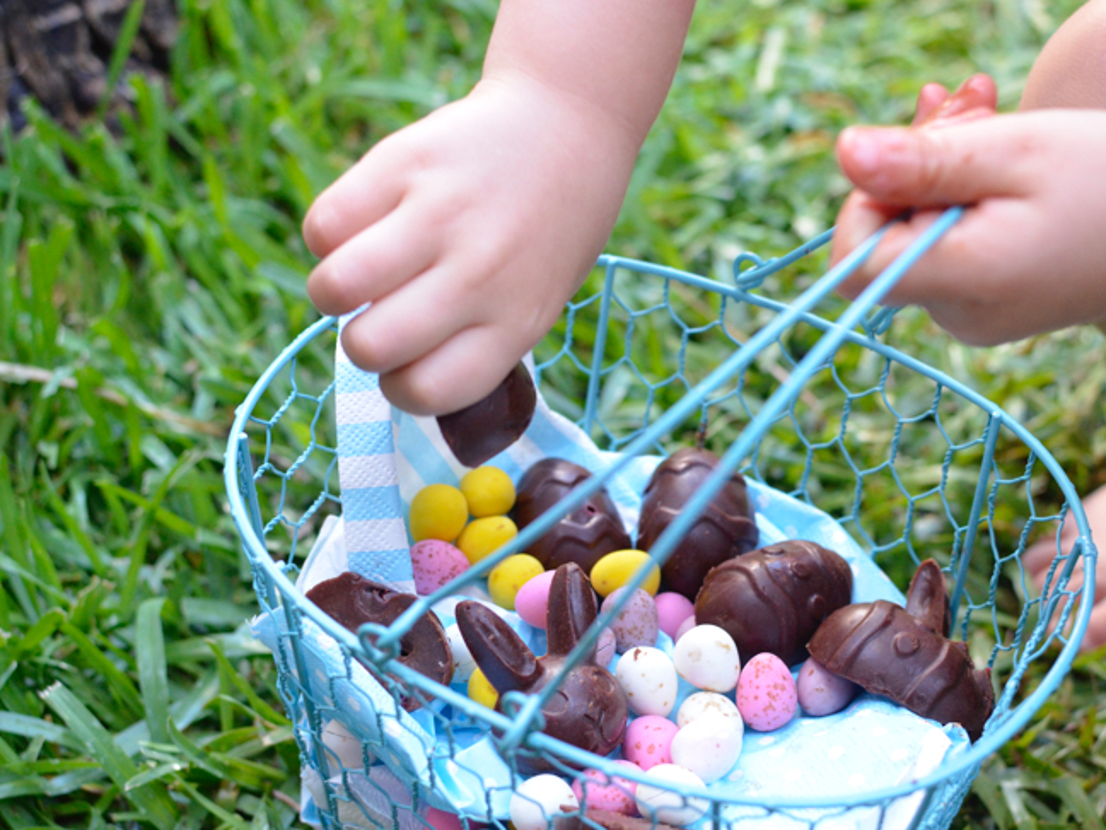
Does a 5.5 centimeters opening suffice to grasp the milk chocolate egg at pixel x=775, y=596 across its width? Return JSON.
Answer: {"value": true}
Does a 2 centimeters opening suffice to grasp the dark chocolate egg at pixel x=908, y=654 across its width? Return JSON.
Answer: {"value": false}
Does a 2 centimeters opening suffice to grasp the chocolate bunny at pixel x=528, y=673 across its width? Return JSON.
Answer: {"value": false}
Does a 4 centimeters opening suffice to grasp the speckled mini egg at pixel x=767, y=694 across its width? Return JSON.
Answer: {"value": true}
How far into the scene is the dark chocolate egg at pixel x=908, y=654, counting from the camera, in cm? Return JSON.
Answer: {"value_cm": 50.2}
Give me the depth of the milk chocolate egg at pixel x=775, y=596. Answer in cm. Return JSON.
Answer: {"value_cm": 52.1}
